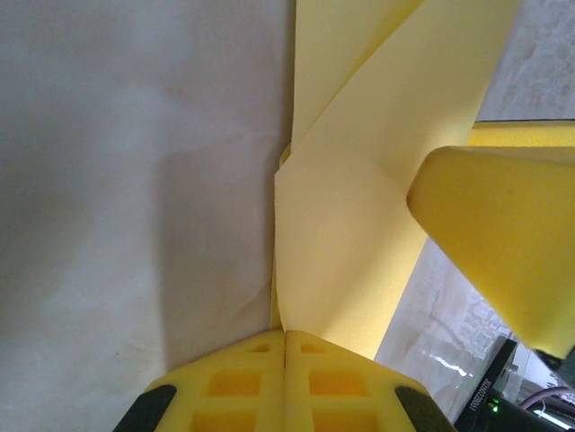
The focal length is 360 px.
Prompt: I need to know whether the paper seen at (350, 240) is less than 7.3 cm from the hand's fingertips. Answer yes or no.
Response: Yes.

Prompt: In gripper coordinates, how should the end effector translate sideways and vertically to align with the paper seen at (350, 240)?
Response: 1.8 cm to the right / 2.3 cm up.

